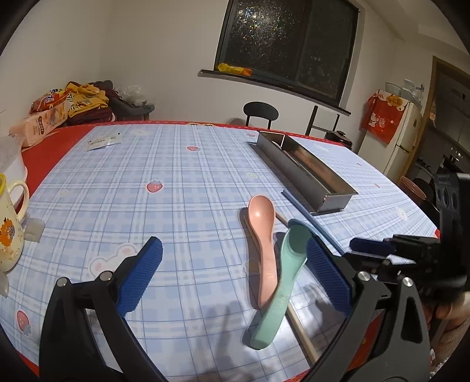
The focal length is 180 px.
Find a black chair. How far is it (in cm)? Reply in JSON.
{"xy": [260, 113], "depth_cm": 116.5}
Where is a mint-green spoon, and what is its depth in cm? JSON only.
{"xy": [279, 288], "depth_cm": 13.9}
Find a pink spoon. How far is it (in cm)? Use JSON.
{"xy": [262, 244], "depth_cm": 18.1}
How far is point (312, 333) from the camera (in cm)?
11.6
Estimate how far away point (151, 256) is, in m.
0.09
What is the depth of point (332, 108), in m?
1.50
